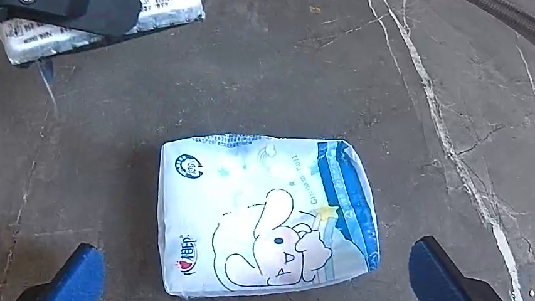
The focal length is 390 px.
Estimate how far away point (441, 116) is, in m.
0.183
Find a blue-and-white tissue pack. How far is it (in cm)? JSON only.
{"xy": [254, 214], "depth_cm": 13.0}
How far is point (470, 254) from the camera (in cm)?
13.8
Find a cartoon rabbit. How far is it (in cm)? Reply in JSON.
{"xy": [257, 251], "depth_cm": 12.1}
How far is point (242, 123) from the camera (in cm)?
17.4
